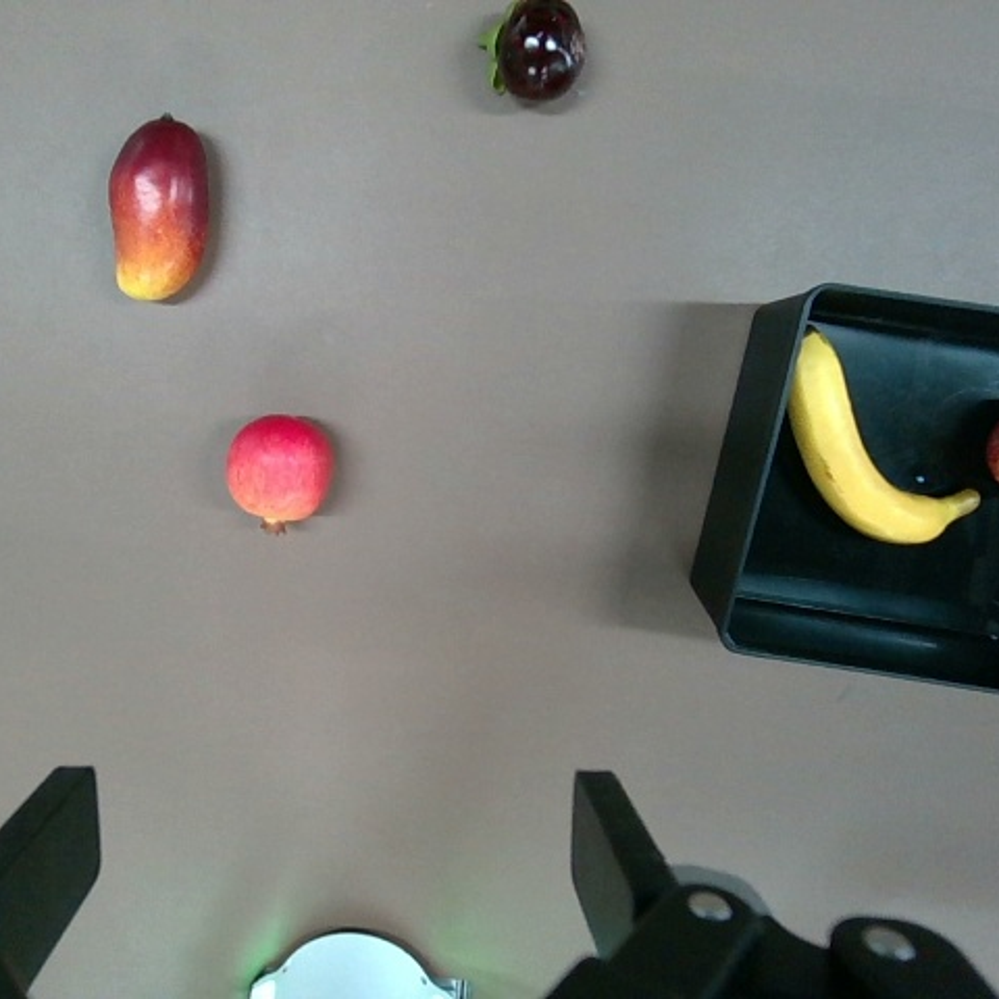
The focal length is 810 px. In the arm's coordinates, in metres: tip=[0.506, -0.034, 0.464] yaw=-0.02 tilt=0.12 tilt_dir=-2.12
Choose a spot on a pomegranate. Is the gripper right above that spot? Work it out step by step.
Pomegranate: pixel (279, 458)
Where the gripper would land: (410, 471)
Error right in the picture ≈ -0.088 m
Error up in the picture ≈ 0.019 m
Picture right, in the arm's axes = (cos(yaw), sin(yaw)) = (cos(-0.02), sin(-0.02)) = (1.000, -0.020)
Picture up, in the arm's axes = (-sin(yaw), cos(yaw)) = (0.020, 1.000)
Move = error right × picture right + error up × picture up = -0.088 × (1.000, -0.020) + 0.019 × (0.020, 1.000) = (-0.088, 0.021) m
Target = tip + move = (0.506, -0.034) + (-0.088, 0.021) = (0.418, -0.013) m
Distance to move = √((-0.088)² + 0.021²) = 0.090 m
Lined up (within 0.02 m)? 0.090 ≥ 0.02, so no
